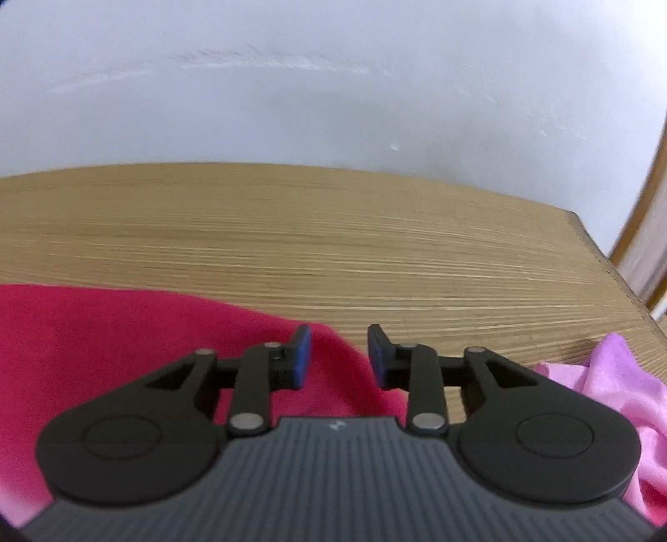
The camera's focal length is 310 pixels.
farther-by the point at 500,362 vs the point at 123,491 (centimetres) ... 5
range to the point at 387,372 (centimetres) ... 10
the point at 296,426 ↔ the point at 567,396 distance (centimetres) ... 7
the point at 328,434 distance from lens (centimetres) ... 6
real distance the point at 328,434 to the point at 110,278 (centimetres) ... 32
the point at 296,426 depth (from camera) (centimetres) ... 6
